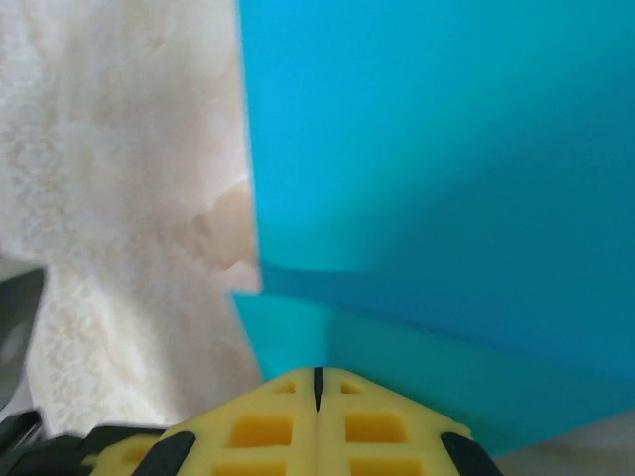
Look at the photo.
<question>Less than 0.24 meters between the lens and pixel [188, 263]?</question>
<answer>Yes</answer>
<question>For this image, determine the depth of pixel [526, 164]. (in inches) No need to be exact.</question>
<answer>Roughly 3 inches</answer>
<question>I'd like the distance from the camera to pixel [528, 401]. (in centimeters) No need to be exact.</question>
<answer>Roughly 7 centimeters</answer>
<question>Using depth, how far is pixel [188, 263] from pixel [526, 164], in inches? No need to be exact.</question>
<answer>Roughly 5 inches</answer>
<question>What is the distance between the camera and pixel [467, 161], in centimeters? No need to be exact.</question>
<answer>Roughly 7 centimeters</answer>
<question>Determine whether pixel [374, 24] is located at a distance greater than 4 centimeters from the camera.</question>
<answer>Yes</answer>
